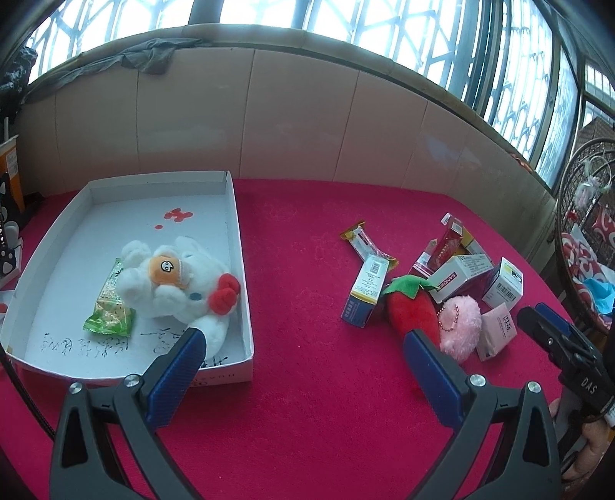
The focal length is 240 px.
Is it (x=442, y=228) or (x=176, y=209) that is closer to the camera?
(x=176, y=209)

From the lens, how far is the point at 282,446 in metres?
0.125

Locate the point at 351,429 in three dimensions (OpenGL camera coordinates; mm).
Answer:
(34, -124, -140)

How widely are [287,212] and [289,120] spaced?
0.181m

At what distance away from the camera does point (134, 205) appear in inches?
11.29

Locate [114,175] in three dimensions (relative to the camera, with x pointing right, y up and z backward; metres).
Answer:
(-0.355, 0.160, -0.315)

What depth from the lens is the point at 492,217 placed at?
2.626 feet

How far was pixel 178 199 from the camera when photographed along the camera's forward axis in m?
0.317

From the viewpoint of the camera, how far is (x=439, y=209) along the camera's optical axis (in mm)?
498

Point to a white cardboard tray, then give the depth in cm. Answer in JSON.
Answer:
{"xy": [235, 215], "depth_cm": 24.4}

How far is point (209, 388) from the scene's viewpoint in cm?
14.6

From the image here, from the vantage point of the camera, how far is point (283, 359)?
7.03 inches

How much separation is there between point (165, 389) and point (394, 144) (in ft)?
1.840

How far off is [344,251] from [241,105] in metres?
0.295

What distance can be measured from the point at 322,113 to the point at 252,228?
263 millimetres

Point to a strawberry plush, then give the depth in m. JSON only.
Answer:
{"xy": [413, 308], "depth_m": 0.188}

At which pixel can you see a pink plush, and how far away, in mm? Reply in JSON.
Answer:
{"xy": [459, 325], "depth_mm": 162}

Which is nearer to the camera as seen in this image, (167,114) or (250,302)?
(250,302)

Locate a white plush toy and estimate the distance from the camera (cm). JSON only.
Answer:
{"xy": [181, 285], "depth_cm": 14.8}

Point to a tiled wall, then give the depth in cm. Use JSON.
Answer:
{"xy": [308, 115], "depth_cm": 37.4}

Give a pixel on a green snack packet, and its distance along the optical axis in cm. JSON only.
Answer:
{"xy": [110, 308], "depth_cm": 15.3}

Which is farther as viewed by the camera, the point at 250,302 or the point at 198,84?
the point at 198,84

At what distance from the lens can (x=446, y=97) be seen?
1.434ft
